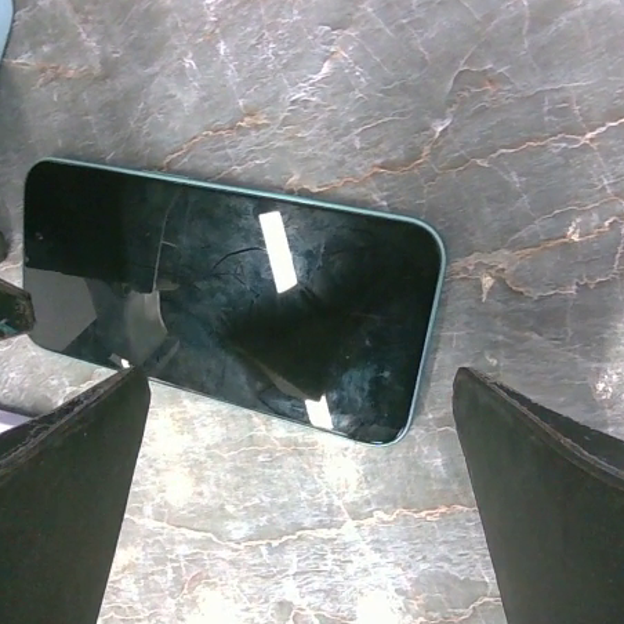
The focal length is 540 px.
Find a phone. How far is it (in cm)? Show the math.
Location: (276, 304)
Endpoints: (201, 394), (243, 188)
Apparent size = √((243 − 201)² + (394 − 188)²) = 210 px
Real size ≈ 7.2 cm
Depth = focal length × real size / apparent size = 540 × 7.2 / 210 = 18.5 cm
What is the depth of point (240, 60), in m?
0.165
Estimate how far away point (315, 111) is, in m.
0.161
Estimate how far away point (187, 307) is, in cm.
18.2
